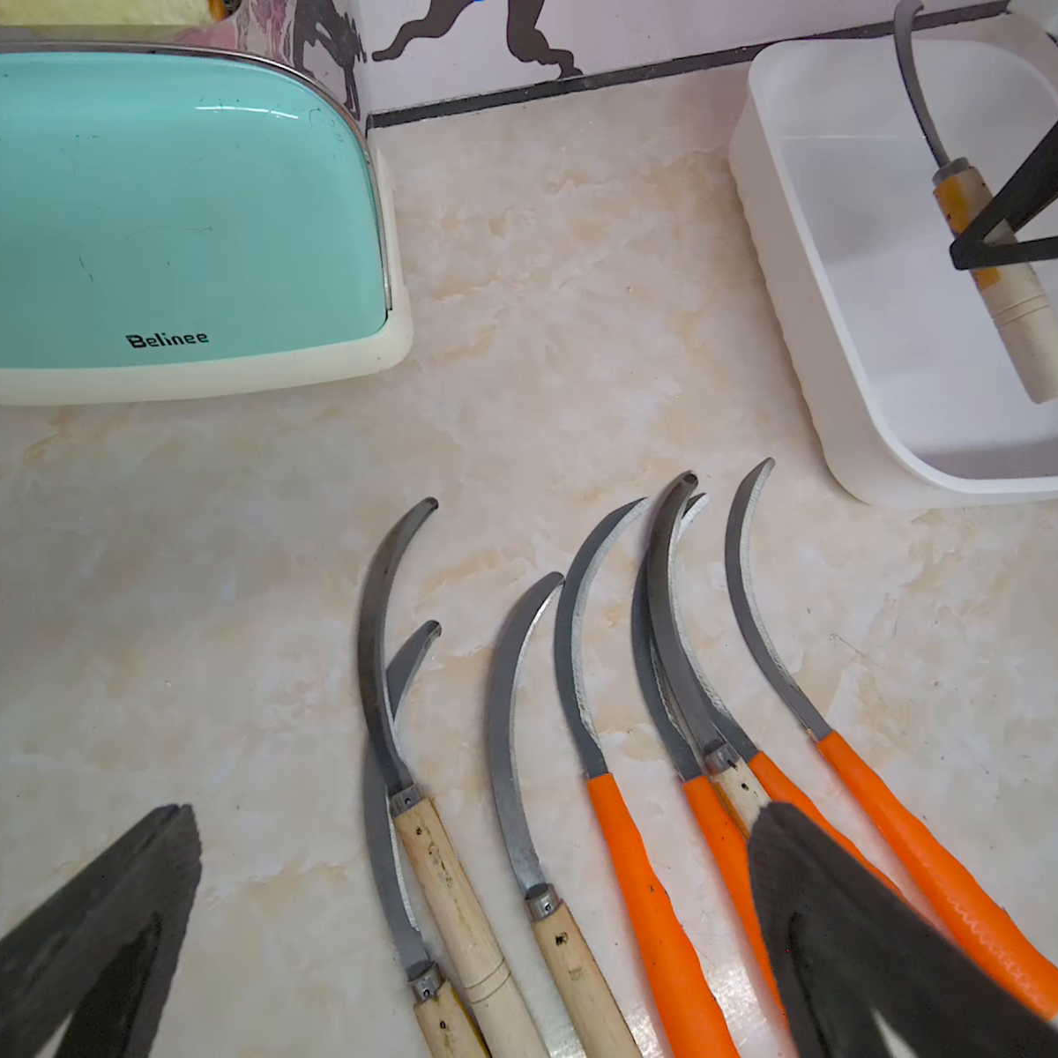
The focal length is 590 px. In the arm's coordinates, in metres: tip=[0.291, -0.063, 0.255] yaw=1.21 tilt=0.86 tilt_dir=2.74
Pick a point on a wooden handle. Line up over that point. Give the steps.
Wooden handle: pixel (480, 967)
Going straight down, the gripper lands at: (445, 790)
Error right in the image ≈ 0.018 m
Error up in the image ≈ -0.070 m
Image right, in the arm's axes = (cos(yaw), sin(yaw)) = (cos(1.21), sin(1.21)) = (0.353, 0.936)
Image up, in the arm's axes = (-sin(yaw), cos(yaw)) = (-0.936, 0.353)
Move = error right × image right + error up × image up = 0.018 × (0.353, 0.936) + (-0.070) × (-0.936, 0.353) = (0.072, -0.008) m
Goal = tip + move = (0.291, -0.063) + (0.072, -0.008) = (0.363, -0.071) m
Distance to move = √(0.072² + (-0.008)²) = 0.072 m
Lined up before moving (within 0.02 m)? 0.072 ≥ 0.02, so no
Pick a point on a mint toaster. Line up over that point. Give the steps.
Mint toaster: pixel (116, 200)
Going straight down, the gripper lands at: (445, 790)
Error right in the image ≈ -0.148 m
Error up in the image ≈ 0.224 m
Image right, in the arm's axes = (cos(yaw), sin(yaw)) = (cos(1.21), sin(1.21)) = (0.353, 0.936)
Image up, in the arm's axes = (-sin(yaw), cos(yaw)) = (-0.936, 0.353)
Move = error right × image right + error up × image up = -0.148 × (0.353, 0.936) + 0.224 × (-0.936, 0.353) = (-0.262, -0.059) m
Goal = tip + move = (0.291, -0.063) + (-0.262, -0.059) = (0.029, -0.122) m
Distance to move = √((-0.262)² + (-0.059)²) = 0.269 m
Lined up before moving (within 0.02 m)? 0.269 ≥ 0.02, so no
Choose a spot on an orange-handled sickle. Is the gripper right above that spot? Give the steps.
Orange-handled sickle: pixel (998, 945)
Going straight down, the gripper lands at: (445, 790)
Error right in the image ≈ 0.281 m
Error up in the image ≈ -0.068 m
Image right, in the arm's axes = (cos(yaw), sin(yaw)) = (cos(1.21), sin(1.21)) = (0.353, 0.936)
Image up, in the arm's axes = (-sin(yaw), cos(yaw)) = (-0.936, 0.353)
Move = error right × image right + error up × image up = 0.281 × (0.353, 0.936) + (-0.068) × (-0.936, 0.353) = (0.163, 0.239) m
Goal = tip + move = (0.291, -0.063) + (0.163, 0.239) = (0.454, 0.176) m
Distance to move = √(0.163² + 0.239²) = 0.289 m
Lined up (within 0.02 m)? 0.289 ≥ 0.02, so no
